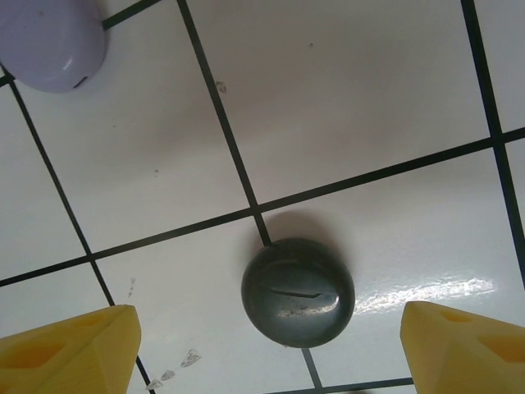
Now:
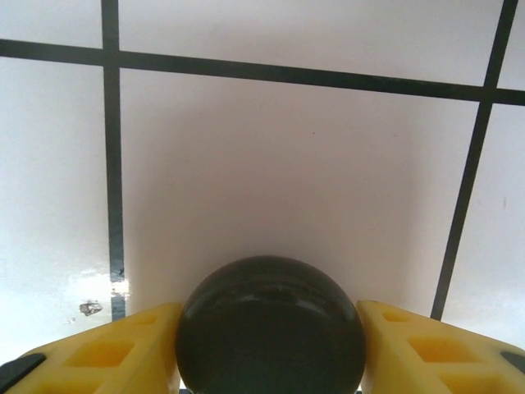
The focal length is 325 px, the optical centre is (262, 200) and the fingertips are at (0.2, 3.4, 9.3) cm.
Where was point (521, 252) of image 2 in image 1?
out of view
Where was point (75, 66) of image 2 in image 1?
[240, 220]
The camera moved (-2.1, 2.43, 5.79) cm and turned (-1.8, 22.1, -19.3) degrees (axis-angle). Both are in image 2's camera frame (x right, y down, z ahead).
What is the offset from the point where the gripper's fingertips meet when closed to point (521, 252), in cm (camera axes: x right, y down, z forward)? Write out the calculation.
In image 1: out of view, so can't triangulate
Estimated depth ~ 10.1 cm
Right of the camera ~ 8.2 cm
Down from the camera ~ 1.6 cm
From the fingertips = (right, down, depth) - fingertips = (8.2, 1.6, 10.1) - (0.2, 3.4, 9.3) = (8.0, -1.8, 0.8) cm
Between the fingers? no
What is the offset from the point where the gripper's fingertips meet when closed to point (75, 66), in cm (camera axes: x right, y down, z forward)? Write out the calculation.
In image 1: (240, 220)
Lens distortion: small
With the camera's turn undone = (240, 220) rotated by (1.8, -22.1, 19.3) degrees = (102, 179)
Parallax in y = 179 - 66 = 113 px
Pixels from centre = 179 - 200 = -21 px
Depth = (focal length * move down - pixels from centre * move ahead) / parallax = (325 * 2.43 - (-21) * 5.79) / 113 = (789.75 - (-121.59)) / 113 = 911.34 / 113 = 8.1 cm
Right of the camera = (x - centre x) * depth / focal length = (75 - 262) * 8.1 / 325 = -4.7 cm
Down from the camera = (y - centre y) * depth / focal length = (66 - 200) * 8.1 / 325 = -3.3 cm
From the fingertips = (right, down, depth) - fingertips = (-4.7, -3.3, 8.1) - (0.2, 3.4, 9.3) = (-4.9, -6.7, -1.2) cm
Between the fingers? no
